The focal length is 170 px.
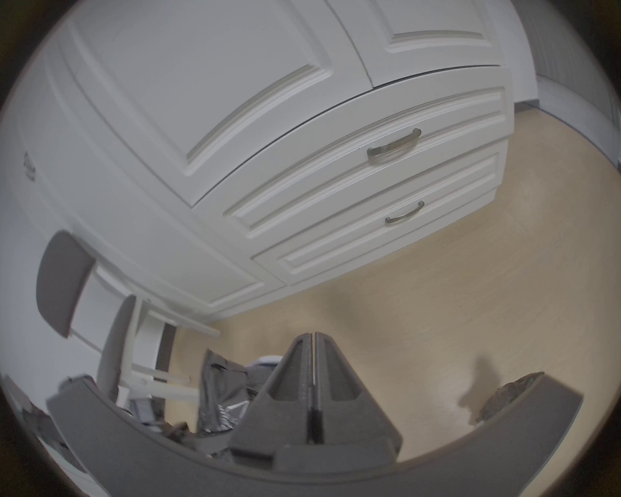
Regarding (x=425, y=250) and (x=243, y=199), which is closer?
(x=243, y=199)

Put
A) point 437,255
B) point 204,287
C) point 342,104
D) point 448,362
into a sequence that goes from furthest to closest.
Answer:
point 204,287
point 437,255
point 448,362
point 342,104

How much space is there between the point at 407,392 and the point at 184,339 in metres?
1.12

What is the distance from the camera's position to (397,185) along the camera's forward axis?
31.7 centimetres

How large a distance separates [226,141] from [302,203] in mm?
176

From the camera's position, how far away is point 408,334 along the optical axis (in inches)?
14.11

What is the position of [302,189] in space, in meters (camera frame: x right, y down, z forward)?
(-0.015, -0.110, 0.298)

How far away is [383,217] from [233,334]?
719mm

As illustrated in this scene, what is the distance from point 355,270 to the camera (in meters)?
0.54

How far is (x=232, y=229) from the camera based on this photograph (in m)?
0.34

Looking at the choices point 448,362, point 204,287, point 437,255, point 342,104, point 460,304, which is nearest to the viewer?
point 342,104

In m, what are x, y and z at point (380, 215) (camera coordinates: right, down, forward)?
(0.168, -0.081, 0.379)

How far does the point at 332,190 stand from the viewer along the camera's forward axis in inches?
12.17

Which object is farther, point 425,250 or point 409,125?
point 425,250

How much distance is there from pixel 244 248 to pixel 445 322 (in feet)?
1.74

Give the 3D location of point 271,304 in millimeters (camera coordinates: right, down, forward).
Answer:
(-152, 218, 632)

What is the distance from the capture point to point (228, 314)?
68.9 centimetres

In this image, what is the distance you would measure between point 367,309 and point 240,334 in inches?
20.17

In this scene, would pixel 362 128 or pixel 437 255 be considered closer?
pixel 362 128

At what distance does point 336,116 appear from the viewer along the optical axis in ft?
0.70

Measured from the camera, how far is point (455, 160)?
0.903 ft

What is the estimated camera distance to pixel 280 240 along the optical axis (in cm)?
38.6

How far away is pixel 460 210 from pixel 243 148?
0.60 m
